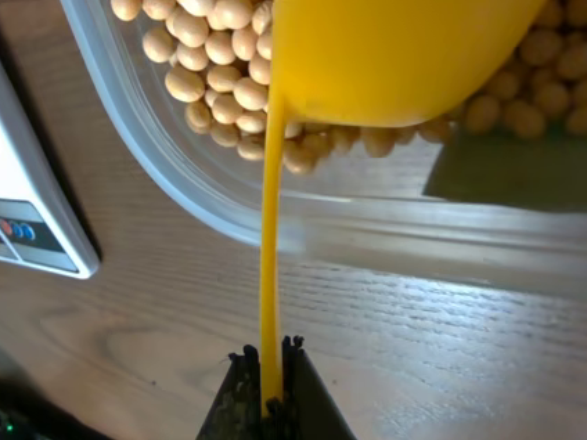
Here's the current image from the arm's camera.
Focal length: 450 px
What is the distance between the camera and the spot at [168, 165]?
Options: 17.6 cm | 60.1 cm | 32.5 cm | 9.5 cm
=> 9.5 cm
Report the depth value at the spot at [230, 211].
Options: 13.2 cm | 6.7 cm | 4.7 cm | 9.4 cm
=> 9.4 cm
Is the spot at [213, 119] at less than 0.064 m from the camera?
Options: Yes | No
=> No
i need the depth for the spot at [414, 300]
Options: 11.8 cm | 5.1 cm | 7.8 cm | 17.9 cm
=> 17.9 cm
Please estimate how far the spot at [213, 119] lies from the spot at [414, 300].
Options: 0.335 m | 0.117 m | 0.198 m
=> 0.117 m
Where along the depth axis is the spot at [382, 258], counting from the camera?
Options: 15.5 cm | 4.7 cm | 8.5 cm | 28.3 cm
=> 8.5 cm
